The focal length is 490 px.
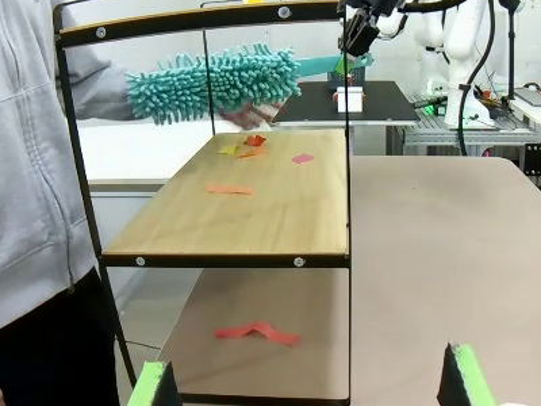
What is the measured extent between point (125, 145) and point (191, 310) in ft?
3.13

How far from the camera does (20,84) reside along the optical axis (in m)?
0.54

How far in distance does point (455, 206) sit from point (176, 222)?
0.57 m

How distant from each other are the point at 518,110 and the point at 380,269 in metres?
1.77

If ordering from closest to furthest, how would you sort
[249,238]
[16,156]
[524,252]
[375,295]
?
1. [249,238]
2. [16,156]
3. [375,295]
4. [524,252]

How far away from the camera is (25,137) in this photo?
21.60 inches

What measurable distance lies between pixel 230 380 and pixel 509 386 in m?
0.27

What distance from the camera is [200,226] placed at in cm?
41.3

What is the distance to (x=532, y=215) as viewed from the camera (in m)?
0.76

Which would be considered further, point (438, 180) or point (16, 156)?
point (438, 180)

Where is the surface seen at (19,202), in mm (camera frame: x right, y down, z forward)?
(-300, -5, 534)

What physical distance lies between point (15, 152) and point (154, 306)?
1.74m

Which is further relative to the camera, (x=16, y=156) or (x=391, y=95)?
(x=391, y=95)

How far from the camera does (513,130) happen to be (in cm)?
187.5

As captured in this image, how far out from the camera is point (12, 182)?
1.713 ft

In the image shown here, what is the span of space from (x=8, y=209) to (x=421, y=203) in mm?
660

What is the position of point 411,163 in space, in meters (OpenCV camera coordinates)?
(0.316, -0.092, 1.062)

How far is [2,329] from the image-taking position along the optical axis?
547 mm

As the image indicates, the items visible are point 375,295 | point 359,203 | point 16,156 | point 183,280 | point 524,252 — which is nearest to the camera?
point 16,156

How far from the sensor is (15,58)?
20.78 inches

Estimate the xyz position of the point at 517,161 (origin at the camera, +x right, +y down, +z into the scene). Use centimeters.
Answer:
(112.0, -20.2, 203.1)

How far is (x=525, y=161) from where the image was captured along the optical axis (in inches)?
76.02

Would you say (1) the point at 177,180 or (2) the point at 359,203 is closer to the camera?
(1) the point at 177,180
